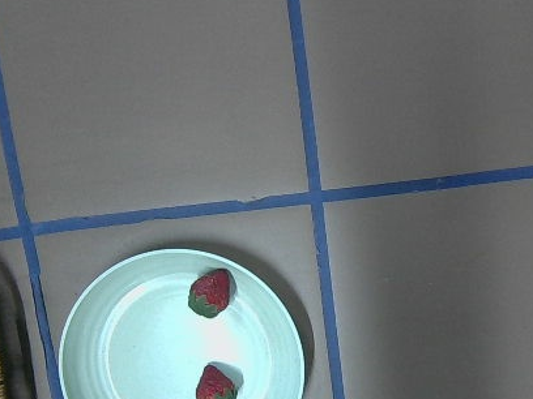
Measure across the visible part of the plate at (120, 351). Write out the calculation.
True size ≈ 19.6 cm
Edges: (58, 351), (304, 375)
Apparent size = √((304 - 58)² + (375 - 351)²) = 247 px
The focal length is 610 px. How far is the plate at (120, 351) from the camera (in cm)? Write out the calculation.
Distance from the camera = focal length · true size / apparent size = 610 · 19.6 / 247 = 48.4 cm
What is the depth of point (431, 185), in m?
0.49
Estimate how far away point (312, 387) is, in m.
0.52
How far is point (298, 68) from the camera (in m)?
0.47
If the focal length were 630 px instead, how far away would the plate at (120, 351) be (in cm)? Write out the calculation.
Distance from the camera = focal length · true size / apparent size = 630 · 19.6 / 247 = 50.0 cm
